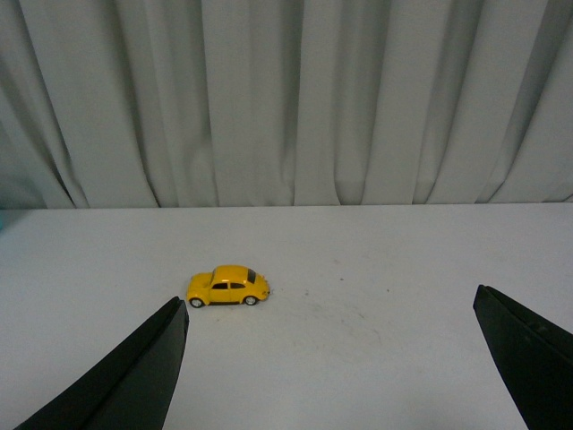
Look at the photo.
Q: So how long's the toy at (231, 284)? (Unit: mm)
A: 98 mm
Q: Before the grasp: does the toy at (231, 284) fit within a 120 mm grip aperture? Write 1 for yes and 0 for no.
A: 1
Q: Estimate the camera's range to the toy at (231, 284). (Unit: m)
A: 0.432 m
